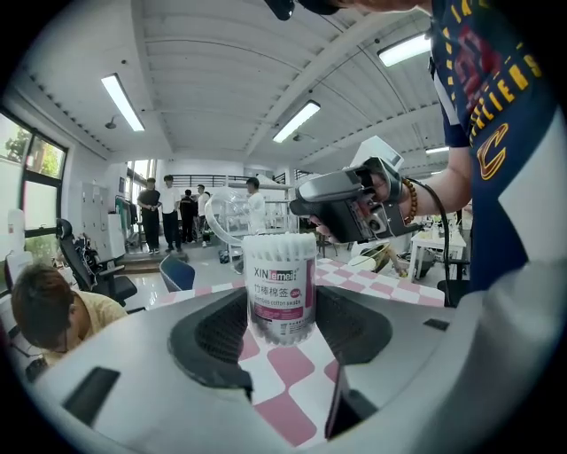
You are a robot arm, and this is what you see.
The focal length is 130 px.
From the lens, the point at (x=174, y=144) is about 8.0 feet away.
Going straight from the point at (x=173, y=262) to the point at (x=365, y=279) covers 3.6 feet.
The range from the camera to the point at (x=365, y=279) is 1.6 feet.
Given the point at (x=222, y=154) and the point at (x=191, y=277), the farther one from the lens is the point at (x=222, y=154).
